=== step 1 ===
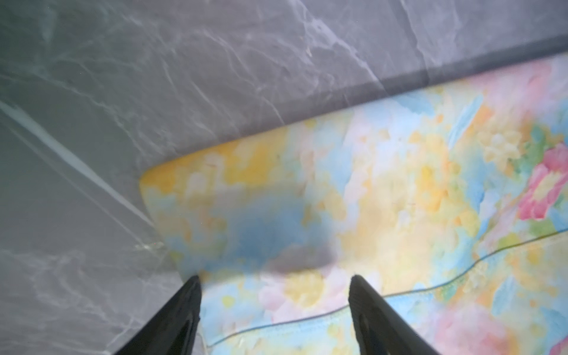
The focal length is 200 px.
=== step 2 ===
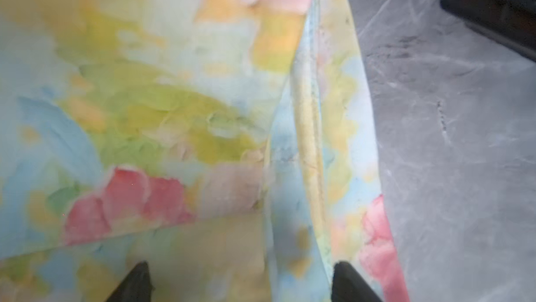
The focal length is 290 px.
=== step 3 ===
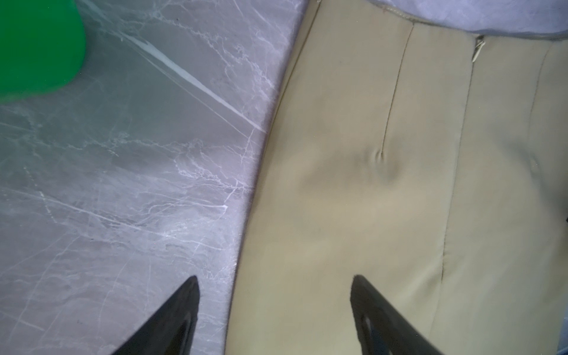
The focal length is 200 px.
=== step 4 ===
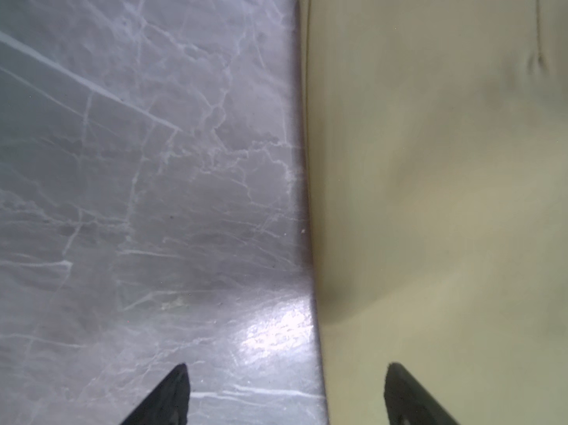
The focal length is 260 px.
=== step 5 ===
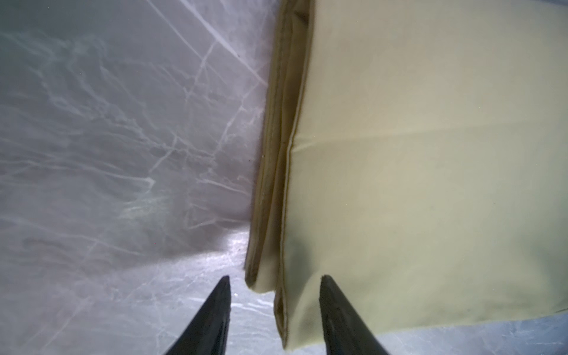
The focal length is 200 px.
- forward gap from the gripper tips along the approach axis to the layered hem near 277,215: 2.6 cm
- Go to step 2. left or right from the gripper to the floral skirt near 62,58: Left
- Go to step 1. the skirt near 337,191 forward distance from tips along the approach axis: 2.6 cm
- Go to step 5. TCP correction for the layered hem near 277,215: Right by 0.1 cm / up by 2.0 cm
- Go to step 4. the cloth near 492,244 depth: 12.7 cm
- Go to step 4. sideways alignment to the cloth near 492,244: Right by 10.0 cm
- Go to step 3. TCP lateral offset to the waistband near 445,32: Right by 14.9 cm
